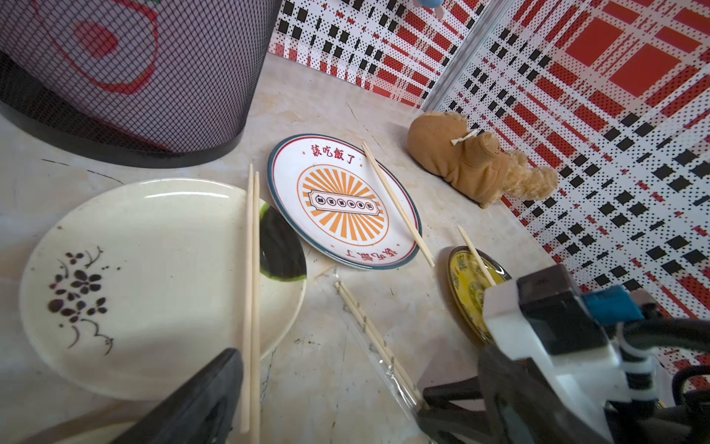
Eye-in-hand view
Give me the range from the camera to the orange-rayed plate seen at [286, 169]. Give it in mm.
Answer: 283 millimetres.
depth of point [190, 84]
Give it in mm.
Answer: 190 millimetres.
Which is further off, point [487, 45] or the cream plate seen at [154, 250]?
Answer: Point [487, 45].
